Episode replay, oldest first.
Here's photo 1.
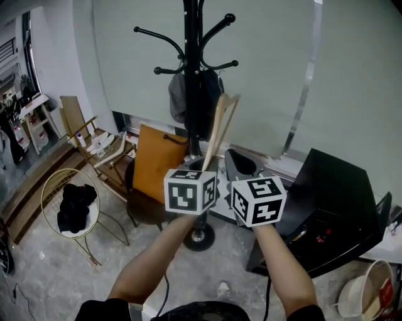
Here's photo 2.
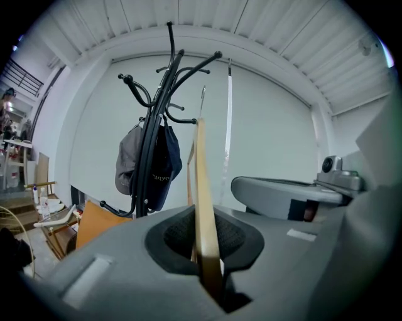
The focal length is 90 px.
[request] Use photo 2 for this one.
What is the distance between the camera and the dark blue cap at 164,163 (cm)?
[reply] 28.1 cm
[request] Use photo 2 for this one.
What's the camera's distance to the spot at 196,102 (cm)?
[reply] 77.8 cm
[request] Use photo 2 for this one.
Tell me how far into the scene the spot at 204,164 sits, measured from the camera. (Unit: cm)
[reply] 11.9 cm
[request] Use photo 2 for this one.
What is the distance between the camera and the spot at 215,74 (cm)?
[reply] 84.2 cm
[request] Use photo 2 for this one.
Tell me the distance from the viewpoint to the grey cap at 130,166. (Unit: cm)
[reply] 26.0 cm
